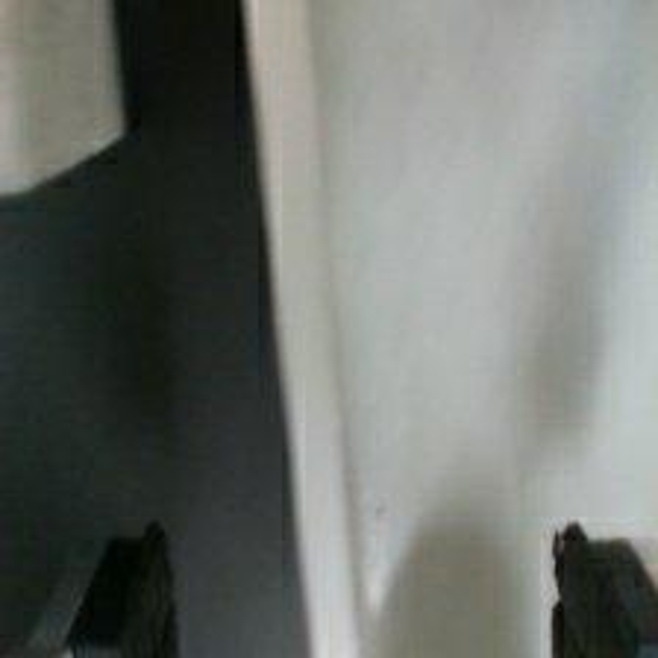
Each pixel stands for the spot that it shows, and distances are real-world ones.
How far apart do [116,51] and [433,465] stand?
7.7 centimetres

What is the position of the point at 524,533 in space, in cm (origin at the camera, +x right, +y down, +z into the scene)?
(4.3, 2.6, 10.5)

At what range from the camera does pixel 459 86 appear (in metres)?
0.087

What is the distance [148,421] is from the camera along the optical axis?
9.8 cm

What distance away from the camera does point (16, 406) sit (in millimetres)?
96

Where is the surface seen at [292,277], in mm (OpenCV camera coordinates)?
(-8, -5, 92)

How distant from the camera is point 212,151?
0.290ft

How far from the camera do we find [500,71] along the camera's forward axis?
3.41 inches

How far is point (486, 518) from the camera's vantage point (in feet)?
0.340

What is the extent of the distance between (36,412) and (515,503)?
0.103 meters

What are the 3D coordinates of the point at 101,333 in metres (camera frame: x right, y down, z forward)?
(-0.047, 0.001, 0.094)

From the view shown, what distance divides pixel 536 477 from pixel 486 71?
0.166 ft

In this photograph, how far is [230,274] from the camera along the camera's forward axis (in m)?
0.093

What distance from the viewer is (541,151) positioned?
8.9 centimetres

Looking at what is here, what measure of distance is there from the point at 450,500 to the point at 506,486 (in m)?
0.012

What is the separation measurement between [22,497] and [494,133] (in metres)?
0.107

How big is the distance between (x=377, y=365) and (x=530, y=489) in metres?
0.038

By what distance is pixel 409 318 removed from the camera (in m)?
0.095
